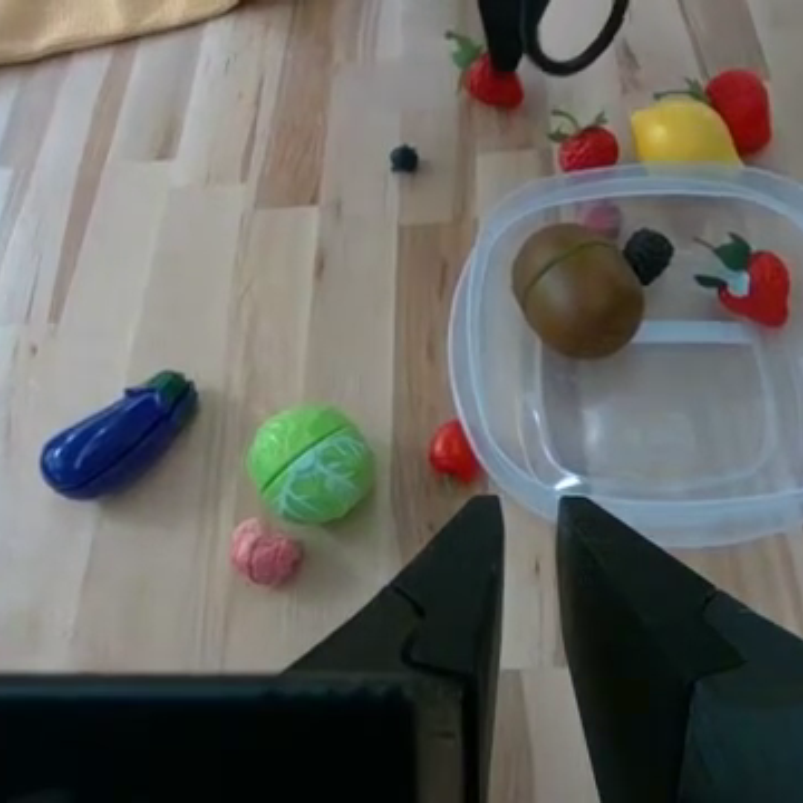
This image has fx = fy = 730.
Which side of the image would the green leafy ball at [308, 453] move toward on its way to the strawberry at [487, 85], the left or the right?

right

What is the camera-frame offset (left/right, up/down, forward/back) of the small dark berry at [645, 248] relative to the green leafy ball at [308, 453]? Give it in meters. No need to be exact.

right 0.15, then up 0.09, then forward 0.05

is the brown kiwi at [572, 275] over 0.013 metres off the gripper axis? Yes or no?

Yes.

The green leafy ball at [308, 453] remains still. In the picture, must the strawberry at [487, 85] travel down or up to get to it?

down

